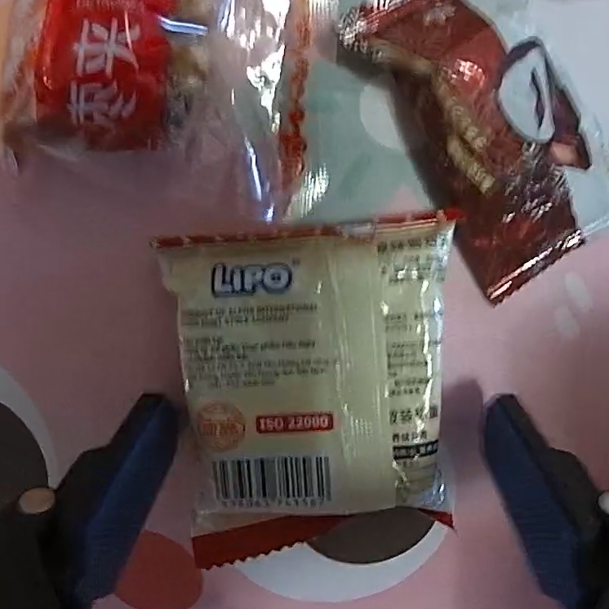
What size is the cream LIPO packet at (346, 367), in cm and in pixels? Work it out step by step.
Real size ≈ 5.1 cm
Edge pixels: (183, 381), (441, 360)
Apparent size = √((441 - 183)² + (381 - 360)²) = 259 px
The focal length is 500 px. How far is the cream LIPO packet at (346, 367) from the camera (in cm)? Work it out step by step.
Distance from the camera = focal length × real size / apparent size = 500 × 5.1 / 259 = 9.8 cm
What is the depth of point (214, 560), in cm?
10.1
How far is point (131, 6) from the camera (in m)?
0.075
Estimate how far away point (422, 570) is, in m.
0.109
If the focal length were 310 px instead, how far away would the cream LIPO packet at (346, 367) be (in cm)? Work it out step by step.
Distance from the camera = focal length × real size / apparent size = 310 × 5.1 / 259 = 6.1 cm
